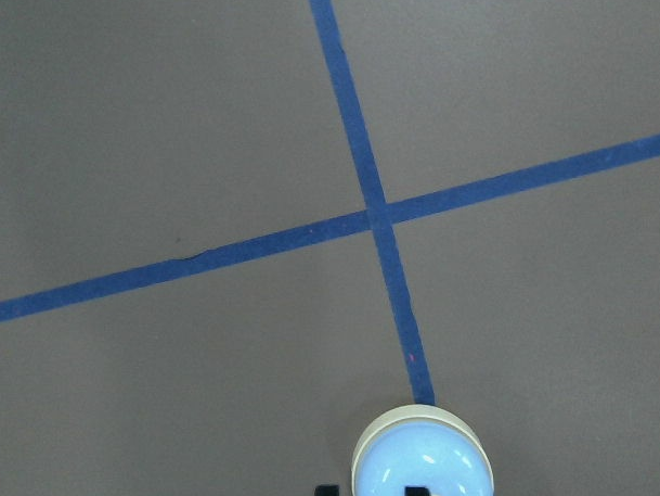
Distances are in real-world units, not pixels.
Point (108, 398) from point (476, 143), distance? Roughly 8.7 in
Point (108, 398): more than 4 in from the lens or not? Yes
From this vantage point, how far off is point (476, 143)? Roughly 9.3 in
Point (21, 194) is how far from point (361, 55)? Roughly 7.3 in
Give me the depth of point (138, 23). Roughly 9.7 in
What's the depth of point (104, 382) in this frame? Roughly 9.9 in
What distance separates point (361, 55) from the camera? Roughly 9.4 in
